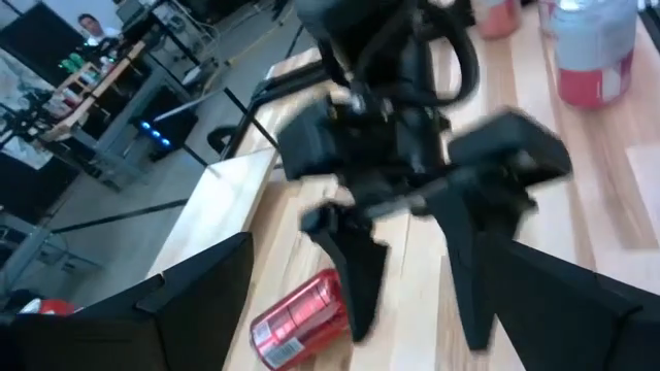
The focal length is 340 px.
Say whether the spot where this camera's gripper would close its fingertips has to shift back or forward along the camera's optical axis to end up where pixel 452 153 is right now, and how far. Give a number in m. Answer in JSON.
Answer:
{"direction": "forward", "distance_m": 0.047}

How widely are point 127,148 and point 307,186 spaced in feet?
10.870

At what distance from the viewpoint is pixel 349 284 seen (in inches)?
8.82

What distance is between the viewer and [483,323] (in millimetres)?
151

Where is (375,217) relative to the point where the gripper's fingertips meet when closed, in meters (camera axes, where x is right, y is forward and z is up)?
(0.019, 0.118, -0.001)

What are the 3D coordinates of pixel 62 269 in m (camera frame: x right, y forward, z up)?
(-2.143, 2.611, -0.642)

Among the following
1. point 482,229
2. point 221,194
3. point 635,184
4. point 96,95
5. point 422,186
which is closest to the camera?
point 482,229

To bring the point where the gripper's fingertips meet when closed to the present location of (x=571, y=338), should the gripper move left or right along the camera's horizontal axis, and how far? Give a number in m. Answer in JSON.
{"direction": "right", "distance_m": 0.039}

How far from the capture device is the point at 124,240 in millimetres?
2467

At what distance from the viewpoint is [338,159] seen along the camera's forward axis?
176mm

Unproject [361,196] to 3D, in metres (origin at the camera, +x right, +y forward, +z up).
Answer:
(0.018, 0.214, -0.005)

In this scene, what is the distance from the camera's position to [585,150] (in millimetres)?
339

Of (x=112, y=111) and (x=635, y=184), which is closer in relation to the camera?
(x=635, y=184)

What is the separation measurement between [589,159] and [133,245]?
2631 millimetres

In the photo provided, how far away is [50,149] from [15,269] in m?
1.034

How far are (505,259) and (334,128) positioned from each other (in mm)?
109

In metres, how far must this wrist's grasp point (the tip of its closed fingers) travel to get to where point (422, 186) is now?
0.095

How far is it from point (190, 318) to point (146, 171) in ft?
11.561

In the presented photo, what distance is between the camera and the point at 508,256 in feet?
0.288

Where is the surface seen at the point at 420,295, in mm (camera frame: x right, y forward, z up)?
(90, 343, -110)

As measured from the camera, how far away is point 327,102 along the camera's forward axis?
0.175 m

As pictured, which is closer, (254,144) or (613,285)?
(613,285)

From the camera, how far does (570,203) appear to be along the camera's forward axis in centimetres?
31.6

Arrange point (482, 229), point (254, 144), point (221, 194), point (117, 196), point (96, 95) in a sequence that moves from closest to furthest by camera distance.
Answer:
point (482, 229)
point (221, 194)
point (254, 144)
point (96, 95)
point (117, 196)

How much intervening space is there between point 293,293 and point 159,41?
3.970m

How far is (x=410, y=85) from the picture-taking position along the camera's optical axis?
212 millimetres

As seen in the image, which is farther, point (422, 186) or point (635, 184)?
point (635, 184)
